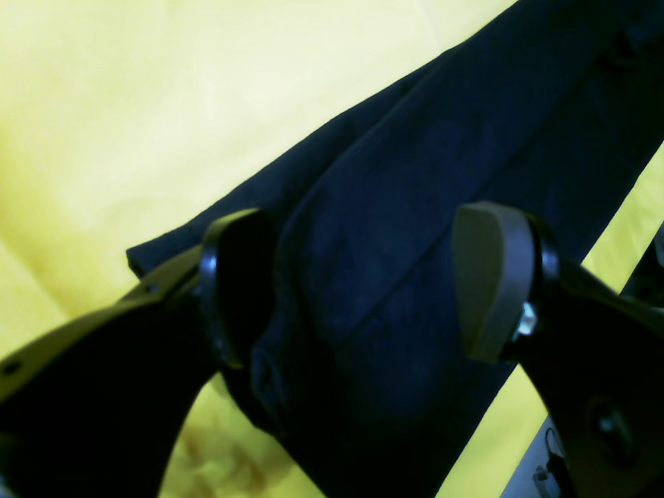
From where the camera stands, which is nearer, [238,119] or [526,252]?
[526,252]

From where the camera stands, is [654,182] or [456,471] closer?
[456,471]

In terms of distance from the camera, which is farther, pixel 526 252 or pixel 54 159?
pixel 54 159

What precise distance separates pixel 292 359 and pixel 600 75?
34.3 centimetres

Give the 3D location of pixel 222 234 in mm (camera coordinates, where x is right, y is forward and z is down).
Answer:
(-24, 86, -3)

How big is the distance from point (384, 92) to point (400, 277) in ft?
0.333

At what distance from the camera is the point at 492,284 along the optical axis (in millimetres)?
80

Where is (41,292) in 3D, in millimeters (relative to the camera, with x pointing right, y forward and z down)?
(-99, 139, 15)

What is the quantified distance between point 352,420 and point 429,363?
5.3 cm

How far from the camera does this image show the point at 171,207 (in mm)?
161

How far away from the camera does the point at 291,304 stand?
171mm

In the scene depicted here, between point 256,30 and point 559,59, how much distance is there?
0.235 m

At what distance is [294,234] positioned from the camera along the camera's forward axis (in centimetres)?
17.7

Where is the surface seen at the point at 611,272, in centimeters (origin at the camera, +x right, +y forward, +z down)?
(25.9, 32.1, 2.1)

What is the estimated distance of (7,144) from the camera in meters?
0.138

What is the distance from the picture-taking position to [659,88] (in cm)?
35.1

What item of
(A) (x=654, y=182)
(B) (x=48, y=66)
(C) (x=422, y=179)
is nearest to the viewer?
(B) (x=48, y=66)

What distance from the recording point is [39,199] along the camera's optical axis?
0.142 m

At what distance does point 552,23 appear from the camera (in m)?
0.269

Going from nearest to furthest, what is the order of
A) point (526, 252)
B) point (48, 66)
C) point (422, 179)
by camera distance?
point (526, 252) < point (48, 66) < point (422, 179)

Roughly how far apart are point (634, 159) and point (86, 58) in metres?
0.422

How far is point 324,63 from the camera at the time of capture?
0.626 feet

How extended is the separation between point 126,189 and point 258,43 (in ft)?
0.285
